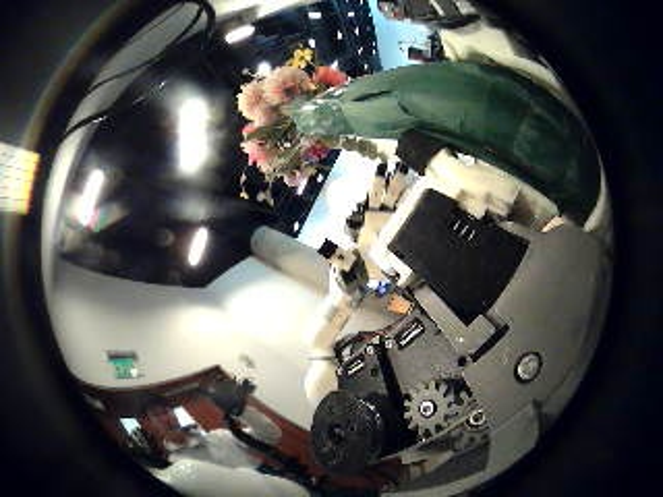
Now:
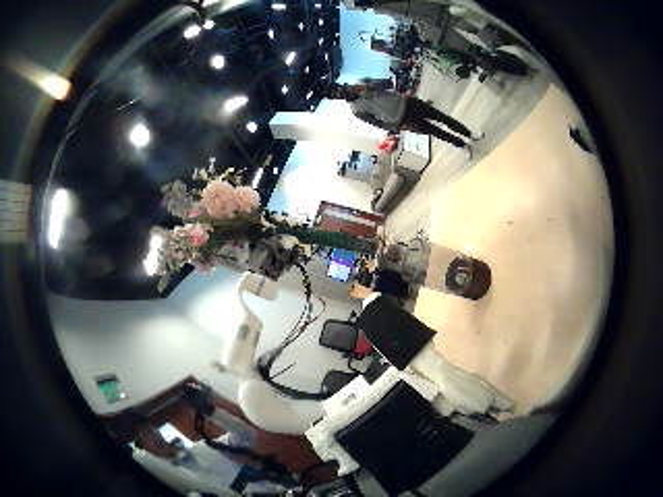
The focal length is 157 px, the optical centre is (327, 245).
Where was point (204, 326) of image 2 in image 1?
[240, 320]
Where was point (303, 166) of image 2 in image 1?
[347, 176]
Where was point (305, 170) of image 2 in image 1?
[349, 180]
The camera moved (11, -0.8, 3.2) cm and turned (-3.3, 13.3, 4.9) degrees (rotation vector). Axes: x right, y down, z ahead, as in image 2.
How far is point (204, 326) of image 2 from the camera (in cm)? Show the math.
Same point in image 1: (240, 320)
Lens distortion: too large to triangulate
Estimated depth ≈ 155.2 cm
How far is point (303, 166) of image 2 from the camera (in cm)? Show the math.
Same point in image 1: (347, 176)
Lens distortion: small
Without the rotation = (347, 176) rotated by (3.3, -13.3, -4.9) degrees = (304, 165)
Disparity in x = 304 - 303 = 1 px, too small to triangulate
Estimated depth ≈ 432.6 cm
